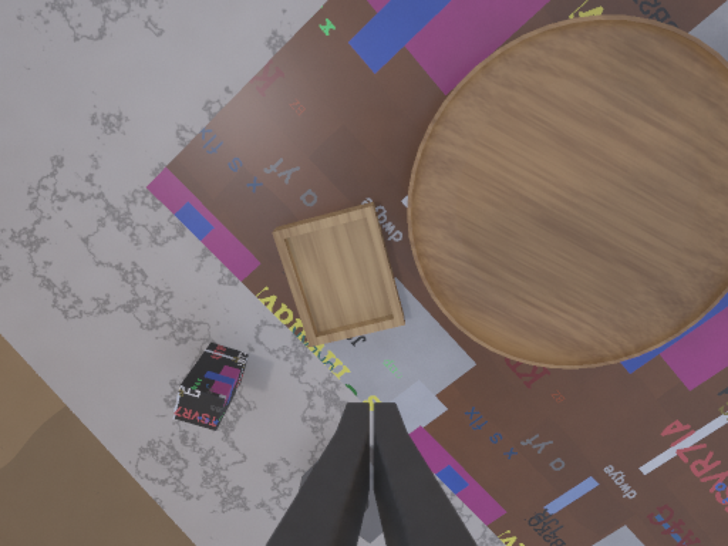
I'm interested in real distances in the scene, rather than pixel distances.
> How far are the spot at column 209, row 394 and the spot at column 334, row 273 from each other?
around 9.7 cm
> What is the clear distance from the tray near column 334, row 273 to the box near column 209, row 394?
around 4.2 cm
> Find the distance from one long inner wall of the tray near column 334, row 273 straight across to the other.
around 4.8 cm
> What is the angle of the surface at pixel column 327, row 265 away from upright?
around 90°
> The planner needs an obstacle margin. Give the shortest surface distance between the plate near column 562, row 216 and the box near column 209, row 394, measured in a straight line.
around 12.1 cm
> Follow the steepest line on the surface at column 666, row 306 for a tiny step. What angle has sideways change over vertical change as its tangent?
around 67°
